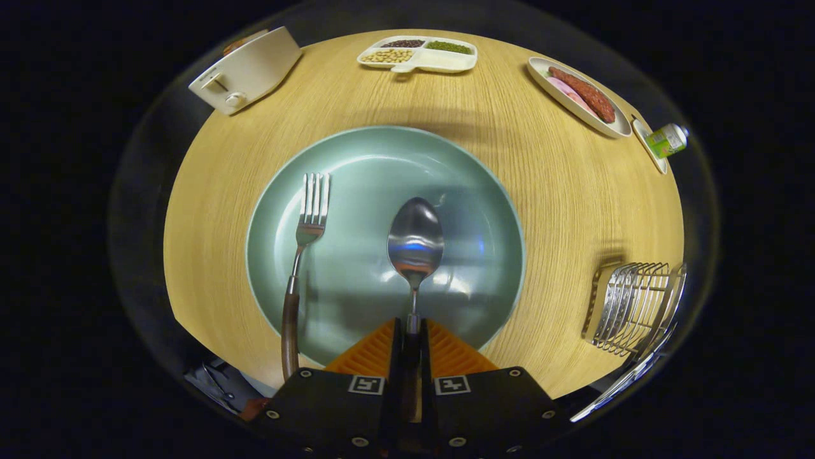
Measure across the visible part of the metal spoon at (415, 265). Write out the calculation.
Real size ≈ 3.2 cm
Opposite edges: (393, 265), (439, 265)
Size in pixels = 439 - 393 = 46 px
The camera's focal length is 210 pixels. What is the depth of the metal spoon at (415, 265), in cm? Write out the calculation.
Depth = focal length * real size / size in pixels = 210 * 3.2 / 46 = 14.6 cm
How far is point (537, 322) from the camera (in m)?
0.15
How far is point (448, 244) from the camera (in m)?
0.15
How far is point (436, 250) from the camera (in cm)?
14.5
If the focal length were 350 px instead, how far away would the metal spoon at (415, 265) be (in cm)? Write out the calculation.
Depth = focal length * real size / size in pixels = 350 * 3.2 / 46 = 24.3 cm
